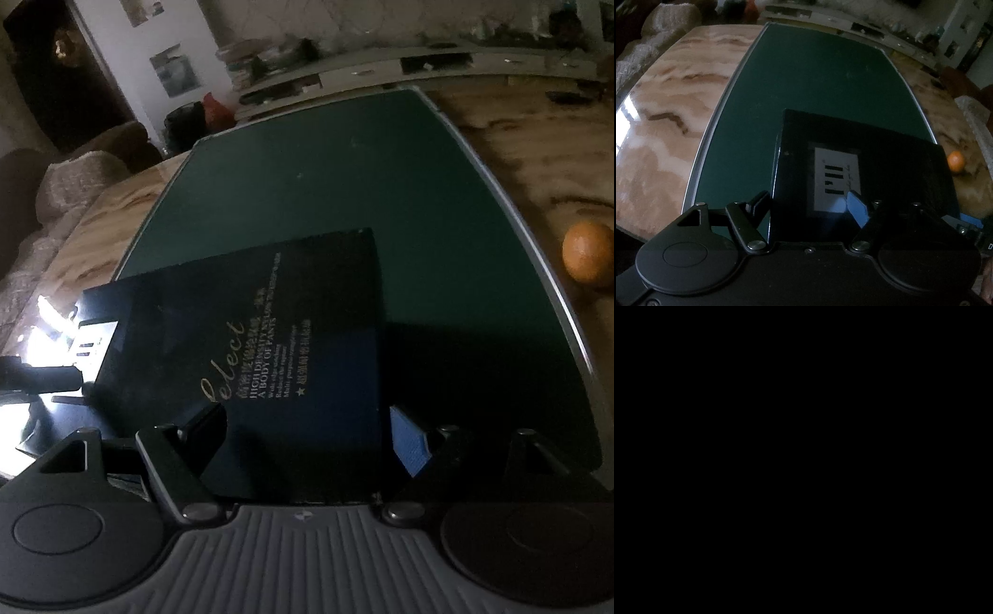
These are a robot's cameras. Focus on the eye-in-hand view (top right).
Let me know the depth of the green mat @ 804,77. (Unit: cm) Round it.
Its depth is about 42 cm.

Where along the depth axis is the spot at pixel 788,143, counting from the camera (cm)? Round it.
Somewhere near 17 cm.

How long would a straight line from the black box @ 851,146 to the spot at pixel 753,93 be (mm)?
About 258 mm apart.

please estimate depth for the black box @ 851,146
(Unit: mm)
182 mm.

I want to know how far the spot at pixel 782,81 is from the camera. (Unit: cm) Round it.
Approximately 39 cm.

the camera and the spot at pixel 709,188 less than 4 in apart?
No.

